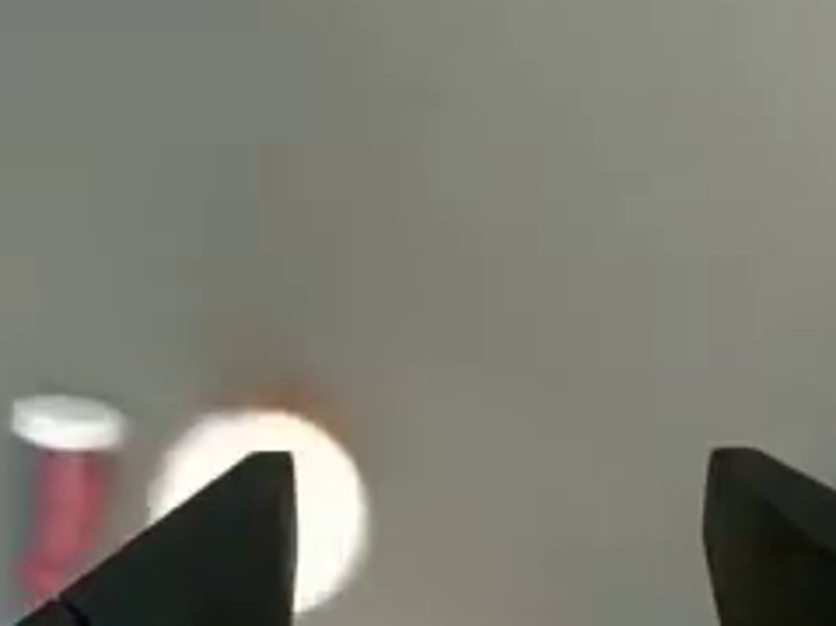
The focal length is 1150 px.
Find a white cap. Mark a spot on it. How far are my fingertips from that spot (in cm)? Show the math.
Where the fingertips would meet: at (526, 518), depth ~ 10.9 cm
White cap: at (64, 424), depth ~ 28.7 cm
Forward = object depth - fingertip depth = 28.7 - 10.9 = 17.8 cm
Right of the fingertips ~ -9.9 cm
Down from the fingertips ~ 0.7 cm
Distance = sqrt(forward**2 + right**2 + down**2) = sqrt(17.8**2 + (-9.9)**2 + 0.7**2) = 20.4 cm
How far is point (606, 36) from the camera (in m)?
0.302
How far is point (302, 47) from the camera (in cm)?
29.6
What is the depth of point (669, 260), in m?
0.308
